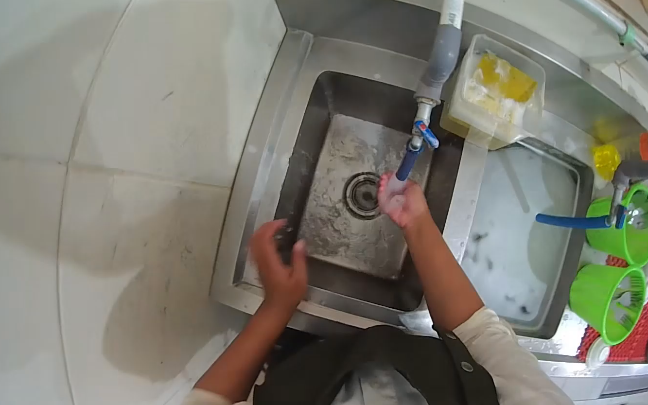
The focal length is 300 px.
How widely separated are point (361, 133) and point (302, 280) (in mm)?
506

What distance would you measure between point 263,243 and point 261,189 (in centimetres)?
14.7

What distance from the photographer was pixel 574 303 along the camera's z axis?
1.492 feet

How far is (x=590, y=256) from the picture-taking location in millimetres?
469

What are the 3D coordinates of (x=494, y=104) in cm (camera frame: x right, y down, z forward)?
(27.4, -16.2, 40.7)

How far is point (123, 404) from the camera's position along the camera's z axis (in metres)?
0.278

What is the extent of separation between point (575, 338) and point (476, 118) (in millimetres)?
587

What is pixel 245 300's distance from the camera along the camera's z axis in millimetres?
549

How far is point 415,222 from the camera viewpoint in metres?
0.492

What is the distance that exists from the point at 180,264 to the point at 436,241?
1.342 ft

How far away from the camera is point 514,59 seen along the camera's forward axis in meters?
0.370

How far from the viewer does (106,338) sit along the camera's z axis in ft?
0.825

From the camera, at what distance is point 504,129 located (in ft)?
1.360

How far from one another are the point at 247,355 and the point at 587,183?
805 millimetres

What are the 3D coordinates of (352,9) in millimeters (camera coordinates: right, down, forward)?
(47, -333, 434)

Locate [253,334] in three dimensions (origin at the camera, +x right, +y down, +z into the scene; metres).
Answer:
(-0.103, 0.189, 0.391)

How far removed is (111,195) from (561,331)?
84.5cm

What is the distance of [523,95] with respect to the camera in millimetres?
388
